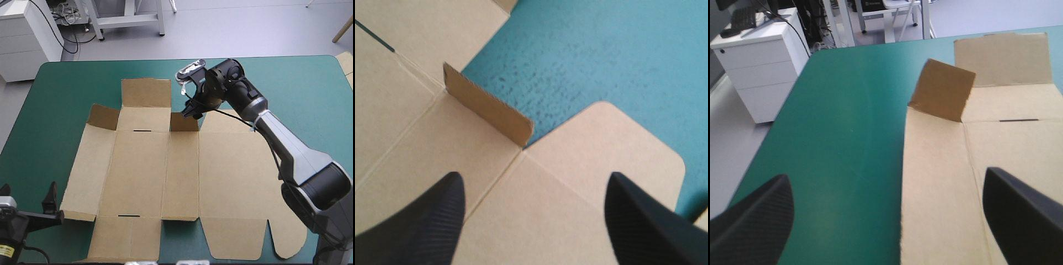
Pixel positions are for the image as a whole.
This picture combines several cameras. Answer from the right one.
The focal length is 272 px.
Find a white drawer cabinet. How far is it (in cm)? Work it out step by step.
Position in the image: (759, 67)
Endpoints: (732, 84), (808, 47)
Apparent size = sqrt((808 - 732)^2 + (84 - 47)^2) = 85 px
Actual size ≈ 53.9 cm
Depth = focal length * actual size / apparent size = 272 * 53.9 / 85 = 172.5 cm
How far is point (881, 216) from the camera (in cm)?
35.9
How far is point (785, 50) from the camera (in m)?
1.547
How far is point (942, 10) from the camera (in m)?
2.892
